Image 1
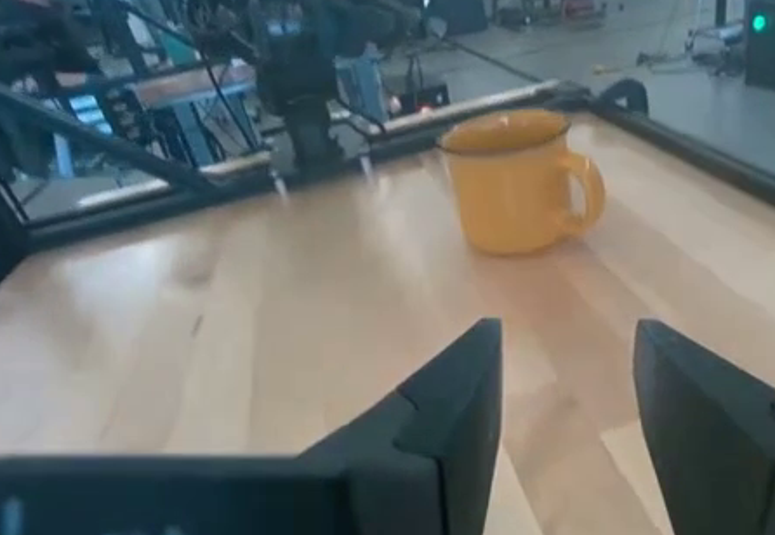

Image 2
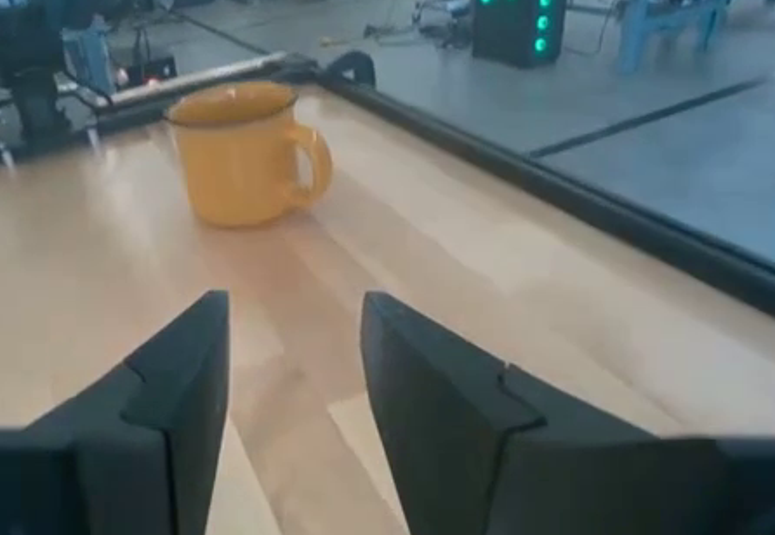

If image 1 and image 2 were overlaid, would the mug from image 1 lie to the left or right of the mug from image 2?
Right.

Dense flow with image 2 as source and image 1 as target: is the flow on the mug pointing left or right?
Right.

